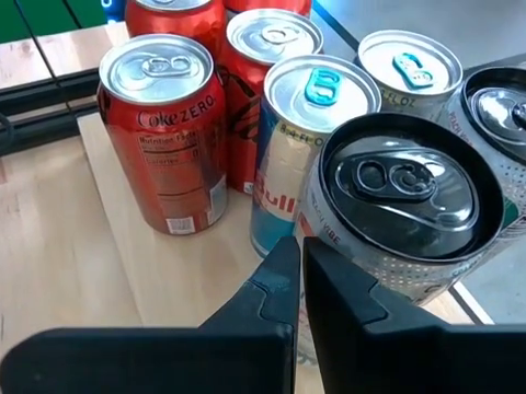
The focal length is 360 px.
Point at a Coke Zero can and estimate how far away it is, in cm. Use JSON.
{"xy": [164, 131], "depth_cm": 16.9}
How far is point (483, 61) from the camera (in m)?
1.992
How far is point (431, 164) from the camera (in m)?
0.108
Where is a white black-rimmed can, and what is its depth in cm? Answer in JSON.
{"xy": [399, 203], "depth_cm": 10.0}
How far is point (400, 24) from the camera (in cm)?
214.8
